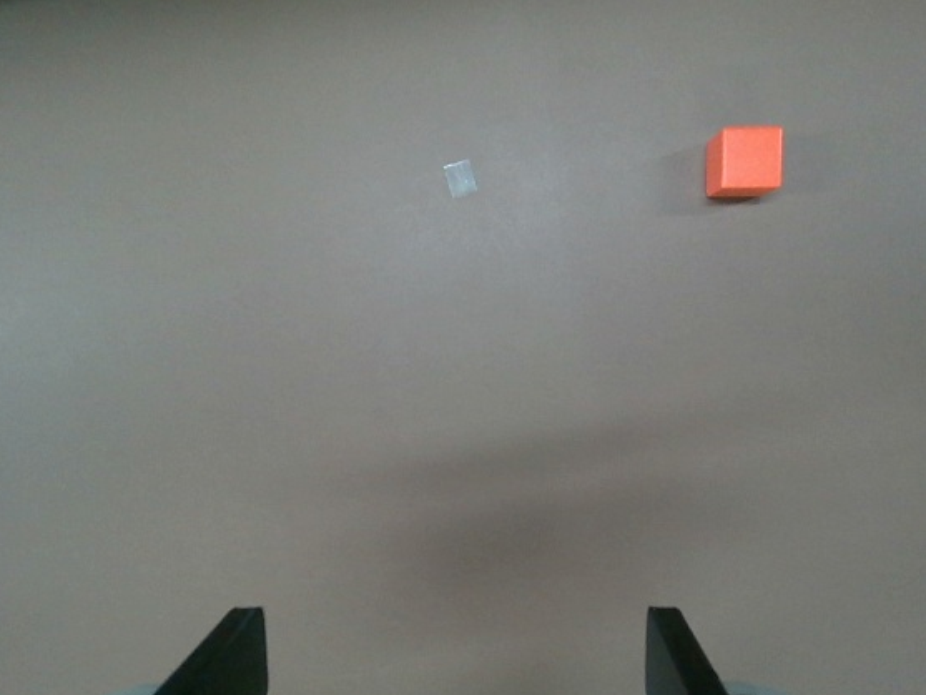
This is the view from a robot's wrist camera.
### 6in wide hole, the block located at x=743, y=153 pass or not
Yes.

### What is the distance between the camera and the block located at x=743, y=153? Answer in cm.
The depth is 52.6cm.

